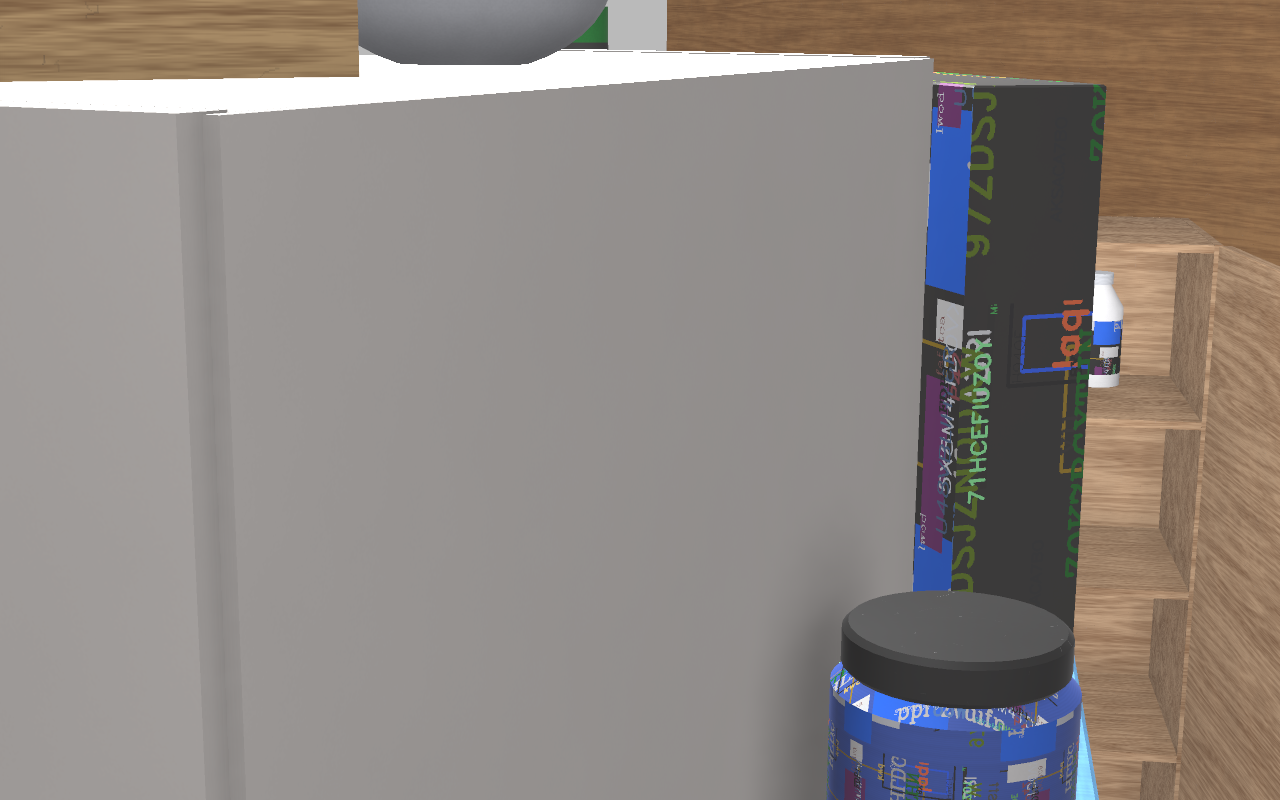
point (1246, 681) depth estimate - 185.7 cm.
distant one of point (1238, 151), the bowl at (472, 29) - Point (1238, 151).
the jar at (953, 701) depth value - 55.6 cm.
point (1097, 416) depth beyond point (831, 705) - 143.9 cm.
line length the jar at (953, 701) to the bowl at (472, 29) - 24.4 cm.
camera depth of point (671, 752) - 50.3 cm.
